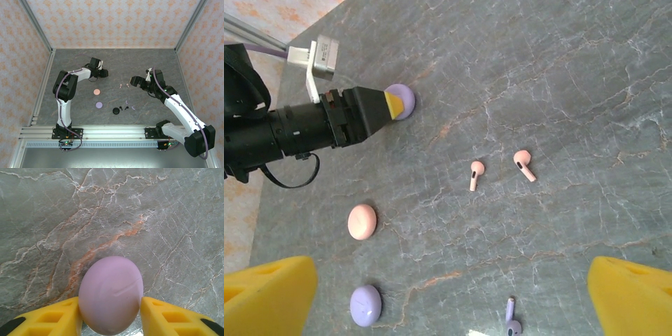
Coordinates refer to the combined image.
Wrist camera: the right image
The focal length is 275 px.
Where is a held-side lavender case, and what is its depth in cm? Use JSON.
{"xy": [409, 101], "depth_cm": 37.0}
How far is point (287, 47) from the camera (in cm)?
74.4
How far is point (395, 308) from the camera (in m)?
0.336
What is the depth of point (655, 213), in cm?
20.5
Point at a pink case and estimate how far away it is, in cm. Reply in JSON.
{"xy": [362, 222], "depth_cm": 37.3}
